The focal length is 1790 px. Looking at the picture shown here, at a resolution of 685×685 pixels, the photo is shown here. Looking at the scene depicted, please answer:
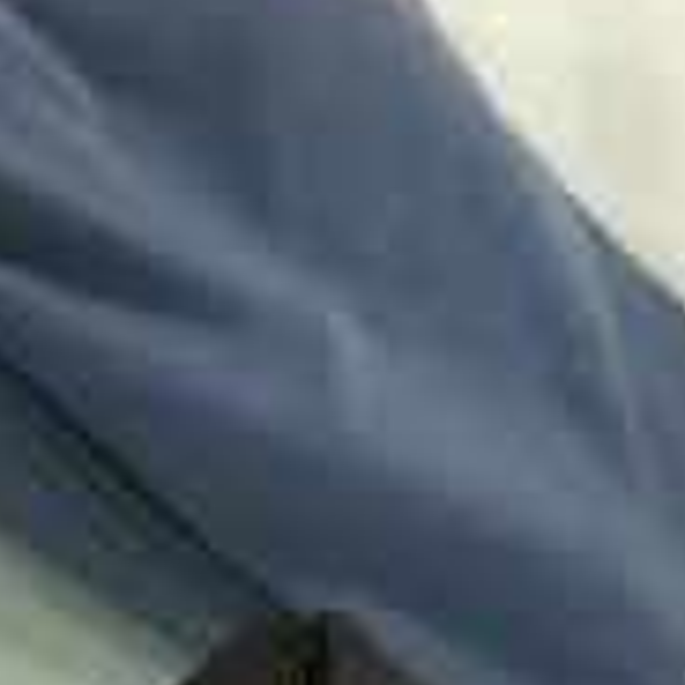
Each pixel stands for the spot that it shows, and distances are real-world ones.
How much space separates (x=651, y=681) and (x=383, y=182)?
6.31 inches

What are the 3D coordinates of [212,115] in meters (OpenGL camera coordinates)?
(-0.032, 0.055, -0.435)

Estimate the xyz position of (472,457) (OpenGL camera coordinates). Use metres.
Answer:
(0.034, -0.031, -0.473)

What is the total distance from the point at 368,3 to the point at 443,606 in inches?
6.30

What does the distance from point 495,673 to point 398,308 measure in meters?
0.10

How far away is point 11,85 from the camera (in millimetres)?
397

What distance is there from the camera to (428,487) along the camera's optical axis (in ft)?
1.51

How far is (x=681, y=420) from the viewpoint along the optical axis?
534mm

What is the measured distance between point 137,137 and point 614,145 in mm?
176

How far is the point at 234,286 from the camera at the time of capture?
43.0 cm

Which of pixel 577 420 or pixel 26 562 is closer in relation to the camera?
pixel 26 562

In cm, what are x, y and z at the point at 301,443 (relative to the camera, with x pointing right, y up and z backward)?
(-1.0, -2.4, -43.4)

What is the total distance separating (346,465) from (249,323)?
0.04 m

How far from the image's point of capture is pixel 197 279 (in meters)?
0.42

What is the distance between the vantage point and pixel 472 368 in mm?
479

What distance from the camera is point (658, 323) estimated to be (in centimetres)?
53.6

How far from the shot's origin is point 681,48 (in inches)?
22.40

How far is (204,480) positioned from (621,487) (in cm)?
14.8

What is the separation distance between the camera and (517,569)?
475 mm
